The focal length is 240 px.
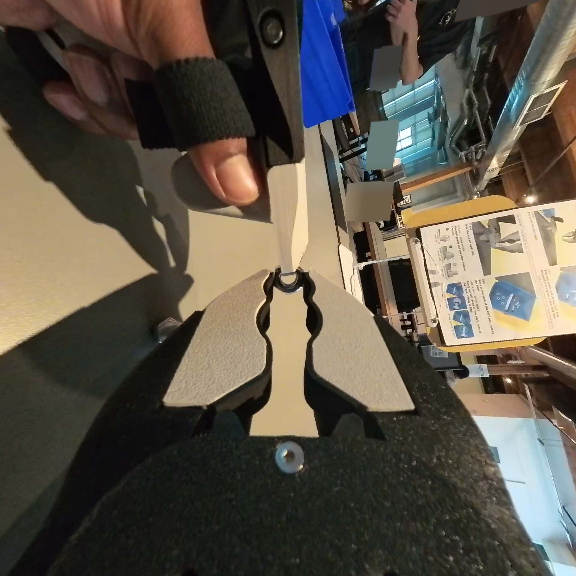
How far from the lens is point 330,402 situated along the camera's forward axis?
0.226 feet

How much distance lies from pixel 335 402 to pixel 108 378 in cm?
12.2

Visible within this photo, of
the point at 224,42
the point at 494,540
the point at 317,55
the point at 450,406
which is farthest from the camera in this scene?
the point at 317,55

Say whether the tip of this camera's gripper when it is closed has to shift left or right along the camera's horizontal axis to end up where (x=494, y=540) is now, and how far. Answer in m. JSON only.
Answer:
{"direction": "right", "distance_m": 0.034}

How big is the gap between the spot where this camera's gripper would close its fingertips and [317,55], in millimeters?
419

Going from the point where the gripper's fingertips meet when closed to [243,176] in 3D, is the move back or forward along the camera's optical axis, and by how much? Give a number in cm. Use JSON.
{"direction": "back", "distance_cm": 4.8}

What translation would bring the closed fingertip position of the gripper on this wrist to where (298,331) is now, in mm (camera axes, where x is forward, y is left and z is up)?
(170, -14, -67)

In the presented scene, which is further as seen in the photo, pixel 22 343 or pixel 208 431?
pixel 22 343

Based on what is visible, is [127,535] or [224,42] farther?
[224,42]

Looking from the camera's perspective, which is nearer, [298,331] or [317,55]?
[298,331]

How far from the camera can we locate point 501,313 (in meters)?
0.528

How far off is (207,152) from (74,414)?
0.424ft

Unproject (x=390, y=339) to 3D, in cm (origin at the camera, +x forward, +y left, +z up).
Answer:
(8.2, -3.4, -1.7)

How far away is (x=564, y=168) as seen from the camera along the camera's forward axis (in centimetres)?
360.9

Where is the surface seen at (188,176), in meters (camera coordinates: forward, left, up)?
(0.106, 0.043, 0.049)

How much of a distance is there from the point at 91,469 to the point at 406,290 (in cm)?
285.5

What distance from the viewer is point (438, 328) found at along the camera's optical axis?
21.99 inches

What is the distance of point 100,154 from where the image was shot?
14.3 cm

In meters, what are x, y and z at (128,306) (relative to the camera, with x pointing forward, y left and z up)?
(0.140, 0.092, -0.011)

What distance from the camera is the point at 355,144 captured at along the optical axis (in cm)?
358.1

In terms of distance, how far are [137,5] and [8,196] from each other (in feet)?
0.315

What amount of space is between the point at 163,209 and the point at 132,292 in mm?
66

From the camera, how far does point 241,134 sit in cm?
8.6

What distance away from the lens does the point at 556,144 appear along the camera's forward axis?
3.758 metres

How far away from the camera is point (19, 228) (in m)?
0.107

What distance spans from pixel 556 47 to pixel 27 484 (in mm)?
4670

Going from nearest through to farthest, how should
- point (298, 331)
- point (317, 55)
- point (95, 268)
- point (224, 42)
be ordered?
point (224, 42) < point (95, 268) < point (298, 331) < point (317, 55)
